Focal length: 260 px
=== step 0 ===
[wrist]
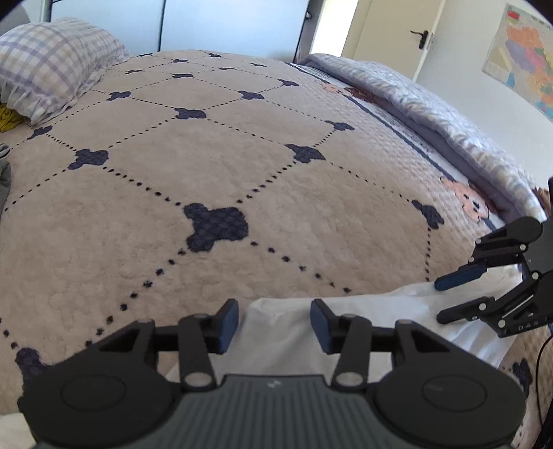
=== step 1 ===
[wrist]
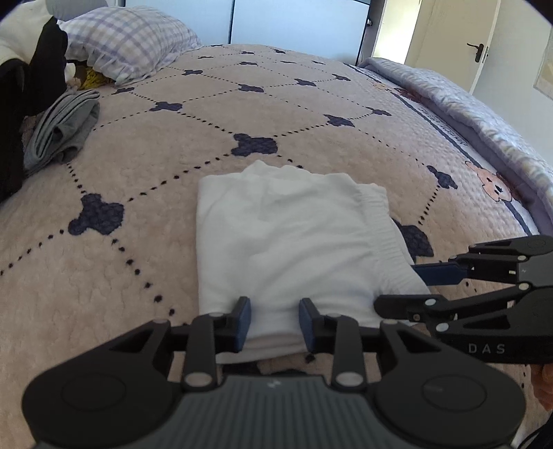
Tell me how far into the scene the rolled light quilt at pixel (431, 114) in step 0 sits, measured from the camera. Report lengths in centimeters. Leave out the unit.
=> 56.3
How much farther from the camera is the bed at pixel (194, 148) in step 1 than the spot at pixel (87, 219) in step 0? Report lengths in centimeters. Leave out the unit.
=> 9.1
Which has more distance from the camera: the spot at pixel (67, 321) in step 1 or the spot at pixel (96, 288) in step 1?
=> spot at pixel (96, 288) in step 1
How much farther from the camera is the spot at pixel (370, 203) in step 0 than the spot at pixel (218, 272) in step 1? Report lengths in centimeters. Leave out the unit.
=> 15.4
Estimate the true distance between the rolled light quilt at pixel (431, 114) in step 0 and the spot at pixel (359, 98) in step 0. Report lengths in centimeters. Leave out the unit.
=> 28.3
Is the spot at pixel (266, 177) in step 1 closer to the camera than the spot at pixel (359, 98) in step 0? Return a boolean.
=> true
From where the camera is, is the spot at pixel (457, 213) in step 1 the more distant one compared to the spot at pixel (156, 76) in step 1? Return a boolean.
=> false
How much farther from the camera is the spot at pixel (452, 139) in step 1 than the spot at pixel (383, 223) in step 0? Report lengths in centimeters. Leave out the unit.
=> 24.0
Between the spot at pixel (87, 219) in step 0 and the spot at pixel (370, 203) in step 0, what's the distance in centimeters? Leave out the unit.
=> 33.2
